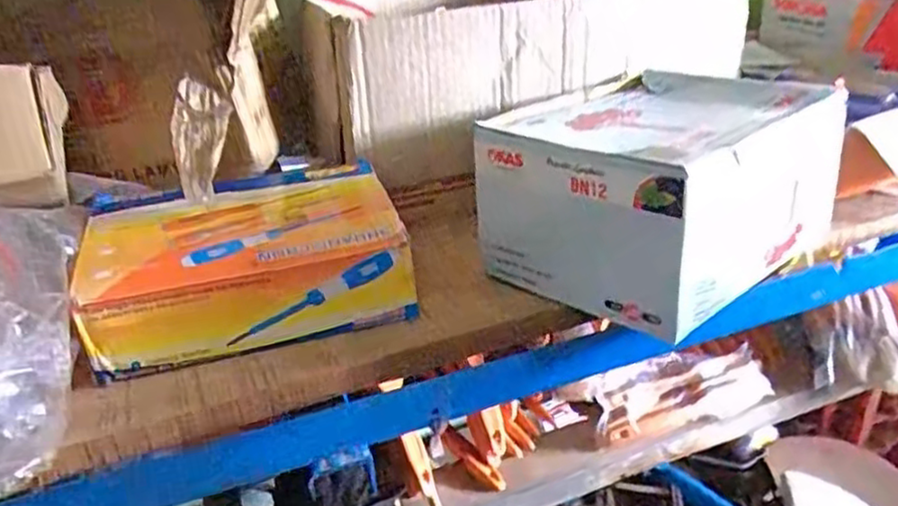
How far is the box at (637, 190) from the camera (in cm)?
46.6
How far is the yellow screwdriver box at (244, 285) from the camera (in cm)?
44.8
